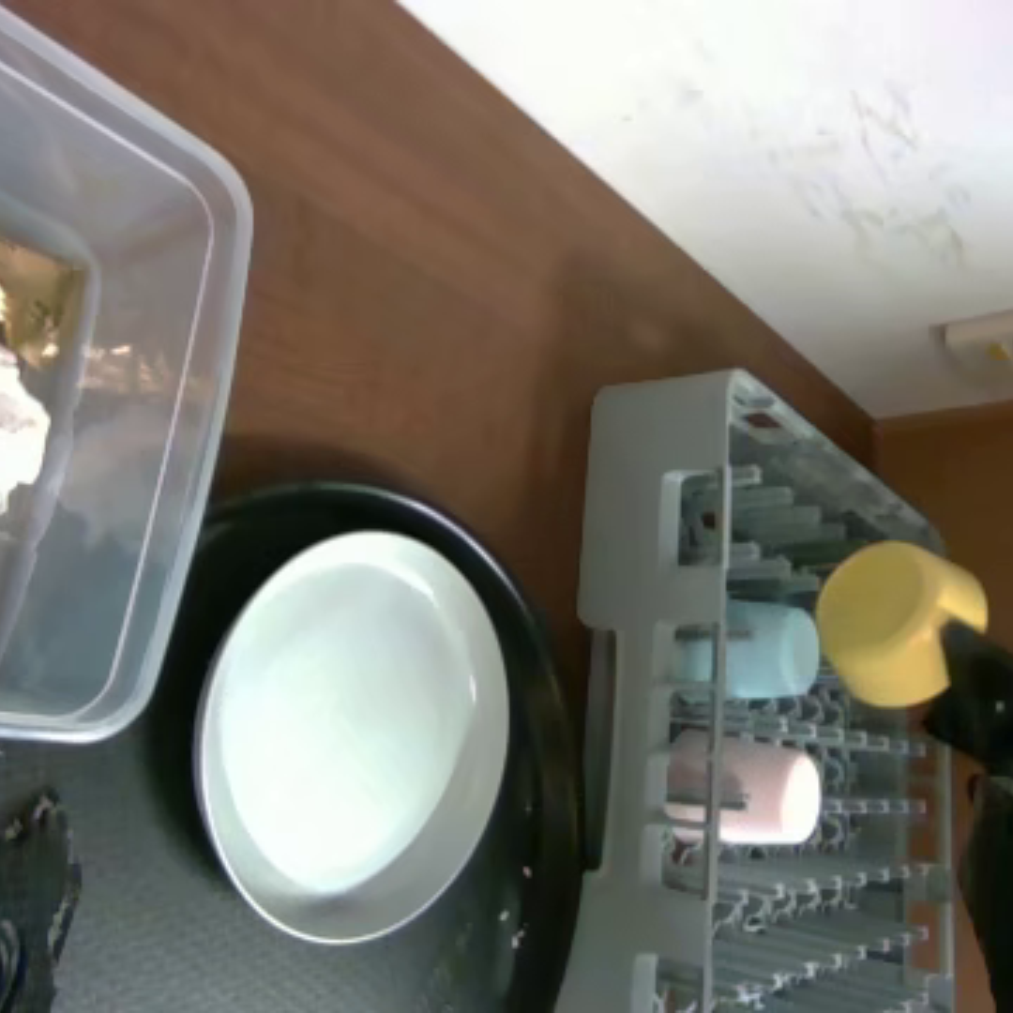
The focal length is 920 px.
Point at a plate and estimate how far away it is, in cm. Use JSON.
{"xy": [350, 707], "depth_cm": 44.5}
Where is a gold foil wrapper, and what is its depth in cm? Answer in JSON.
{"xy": [21, 285], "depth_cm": 31.4}
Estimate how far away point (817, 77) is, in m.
0.560
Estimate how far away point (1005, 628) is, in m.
0.974
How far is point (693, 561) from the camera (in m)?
0.575
